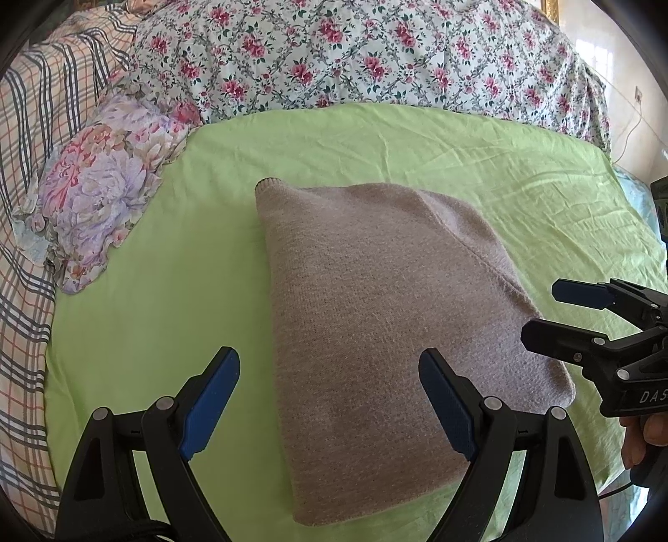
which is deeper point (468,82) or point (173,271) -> point (468,82)
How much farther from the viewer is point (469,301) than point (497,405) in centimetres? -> 11
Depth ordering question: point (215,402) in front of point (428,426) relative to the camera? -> yep
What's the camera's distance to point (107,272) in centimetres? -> 27
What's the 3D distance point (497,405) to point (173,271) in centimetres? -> 32
